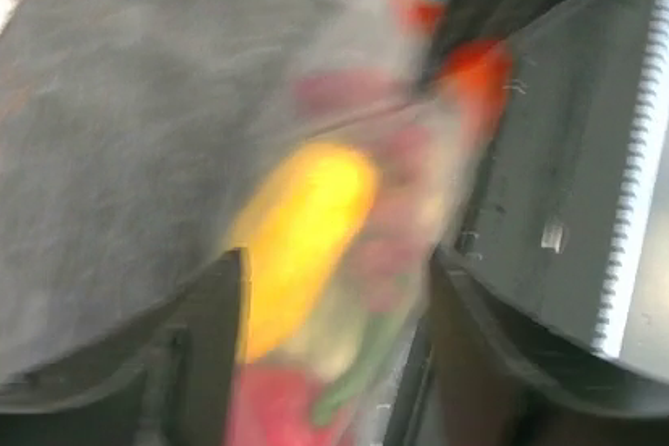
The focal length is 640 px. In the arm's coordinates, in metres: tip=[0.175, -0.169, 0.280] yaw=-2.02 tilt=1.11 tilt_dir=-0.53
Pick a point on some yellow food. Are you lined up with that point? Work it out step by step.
Yellow food: pixel (304, 215)
Where the gripper would land if lowered straight down: (277, 304)
Offset right in the image: about 0.005 m
Offset up in the image: about 0.033 m
Image right, in the arm's axes = (cos(yaw), sin(yaw)) = (cos(-2.02), sin(-2.02)) = (-0.434, -0.901)
Image up, in the arm's axes = (-sin(yaw), cos(yaw)) = (0.901, -0.434)
Move = offset right * image right + offset up * image up = 0.005 * (-0.434, -0.901) + 0.033 * (0.901, -0.434) = (0.028, -0.019) m
Target = tip + move = (0.175, -0.169) + (0.028, -0.019) = (0.203, -0.188) m
Length of the move = sqrt(0.028^2 + (-0.019)^2) = 0.034 m
Lined up (within 0.02 m)? 0.034 >= 0.02, so no
